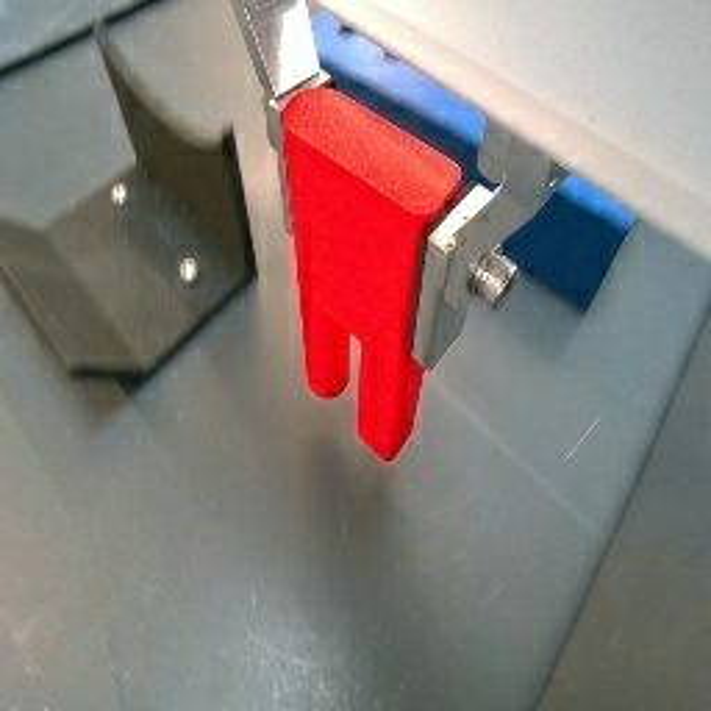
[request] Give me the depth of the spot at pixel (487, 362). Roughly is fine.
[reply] Approximately 0.24 m.
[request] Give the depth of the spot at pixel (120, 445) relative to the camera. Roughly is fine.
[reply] Approximately 0.21 m.
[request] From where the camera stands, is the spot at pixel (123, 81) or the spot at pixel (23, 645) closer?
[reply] The spot at pixel (23, 645).
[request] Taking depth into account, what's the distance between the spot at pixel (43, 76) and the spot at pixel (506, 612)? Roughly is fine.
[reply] Approximately 0.45 m.
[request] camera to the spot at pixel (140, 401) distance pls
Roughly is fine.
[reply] Approximately 0.22 m.
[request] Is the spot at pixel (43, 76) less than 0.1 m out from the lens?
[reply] No.
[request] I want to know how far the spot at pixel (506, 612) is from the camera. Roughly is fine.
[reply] Approximately 0.18 m.
